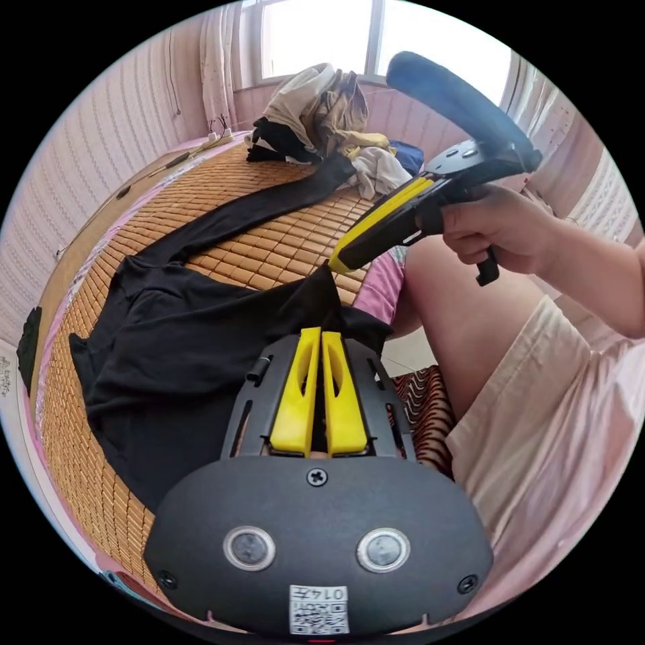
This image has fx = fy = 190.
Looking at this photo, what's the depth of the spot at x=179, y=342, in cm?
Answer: 20
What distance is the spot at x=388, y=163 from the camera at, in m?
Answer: 0.32
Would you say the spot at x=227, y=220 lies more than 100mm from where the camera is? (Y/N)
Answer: Y
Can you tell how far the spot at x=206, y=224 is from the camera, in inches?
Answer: 13
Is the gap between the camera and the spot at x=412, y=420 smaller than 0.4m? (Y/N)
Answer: Y
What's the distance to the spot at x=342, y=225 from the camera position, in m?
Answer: 0.32
